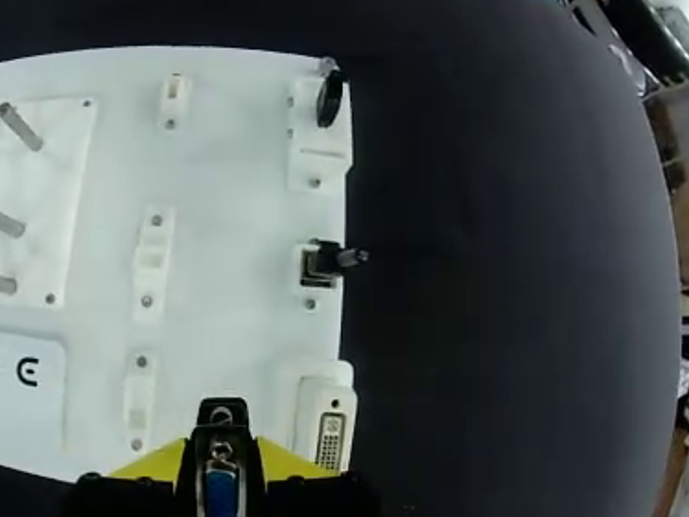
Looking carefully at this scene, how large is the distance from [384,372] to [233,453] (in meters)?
0.125

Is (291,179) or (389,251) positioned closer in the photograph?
(291,179)

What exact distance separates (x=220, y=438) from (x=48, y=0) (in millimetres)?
324

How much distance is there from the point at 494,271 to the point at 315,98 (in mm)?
149

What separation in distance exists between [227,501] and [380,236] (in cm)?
16.1

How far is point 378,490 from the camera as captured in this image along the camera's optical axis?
0.193m

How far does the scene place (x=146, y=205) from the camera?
0.174 metres

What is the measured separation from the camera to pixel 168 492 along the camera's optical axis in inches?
2.52

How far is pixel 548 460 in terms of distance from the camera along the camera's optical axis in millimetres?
236

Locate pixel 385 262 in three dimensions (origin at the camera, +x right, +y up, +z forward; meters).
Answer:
(0.023, -0.002, 0.217)

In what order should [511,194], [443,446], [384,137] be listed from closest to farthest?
[443,446]
[384,137]
[511,194]

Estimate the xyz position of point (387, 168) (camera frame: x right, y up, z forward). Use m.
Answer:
(0.027, 0.053, 0.229)

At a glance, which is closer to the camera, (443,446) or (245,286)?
(245,286)

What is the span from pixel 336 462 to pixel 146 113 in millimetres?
194

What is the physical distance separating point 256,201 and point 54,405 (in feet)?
0.482

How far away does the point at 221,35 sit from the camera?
0.216 m

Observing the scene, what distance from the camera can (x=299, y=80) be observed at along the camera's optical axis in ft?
0.625

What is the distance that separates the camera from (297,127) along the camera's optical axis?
0.184 metres

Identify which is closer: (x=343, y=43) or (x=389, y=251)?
(x=389, y=251)

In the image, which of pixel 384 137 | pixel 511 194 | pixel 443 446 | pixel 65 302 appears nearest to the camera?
pixel 65 302

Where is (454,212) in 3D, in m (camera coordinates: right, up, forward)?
(0.070, 0.029, 0.238)

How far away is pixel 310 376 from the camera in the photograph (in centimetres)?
15.3

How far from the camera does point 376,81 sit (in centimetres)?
24.1
